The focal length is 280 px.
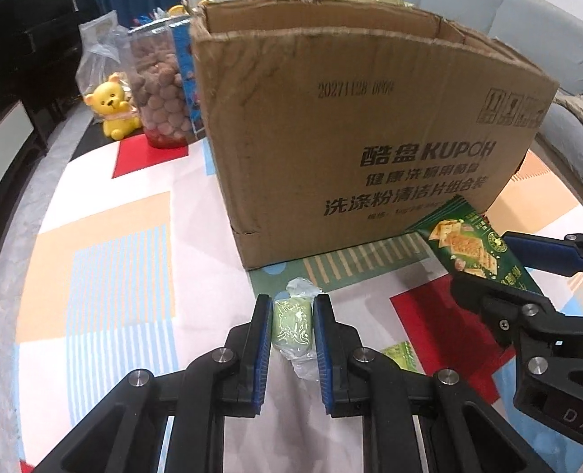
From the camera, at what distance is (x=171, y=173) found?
0.259 metres

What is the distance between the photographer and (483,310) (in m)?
0.096

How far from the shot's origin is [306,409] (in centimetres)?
13.8

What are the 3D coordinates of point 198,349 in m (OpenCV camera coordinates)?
(-0.059, 0.071, 0.159)

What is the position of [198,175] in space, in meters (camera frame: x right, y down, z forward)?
(-0.091, -0.059, 0.256)

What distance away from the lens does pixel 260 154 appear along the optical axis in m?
0.112

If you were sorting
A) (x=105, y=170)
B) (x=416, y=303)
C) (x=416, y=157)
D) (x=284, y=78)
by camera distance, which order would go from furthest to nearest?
(x=105, y=170) → (x=416, y=303) → (x=416, y=157) → (x=284, y=78)

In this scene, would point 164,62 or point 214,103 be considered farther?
point 164,62

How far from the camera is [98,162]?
28.2cm

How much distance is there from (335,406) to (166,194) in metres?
0.235

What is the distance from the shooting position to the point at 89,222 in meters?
0.224

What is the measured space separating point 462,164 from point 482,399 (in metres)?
0.145

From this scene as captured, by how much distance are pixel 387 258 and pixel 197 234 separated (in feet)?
0.487

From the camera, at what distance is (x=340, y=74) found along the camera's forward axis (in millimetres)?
89

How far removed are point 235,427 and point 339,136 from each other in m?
0.163

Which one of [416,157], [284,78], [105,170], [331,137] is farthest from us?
[105,170]

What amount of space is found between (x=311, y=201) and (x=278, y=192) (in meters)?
0.021

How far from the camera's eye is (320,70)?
0.086 metres

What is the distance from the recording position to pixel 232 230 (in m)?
0.154

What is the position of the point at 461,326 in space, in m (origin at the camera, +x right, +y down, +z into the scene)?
(0.120, 0.064, 0.162)

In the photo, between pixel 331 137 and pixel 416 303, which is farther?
pixel 416 303

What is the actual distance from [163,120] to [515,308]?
327 mm
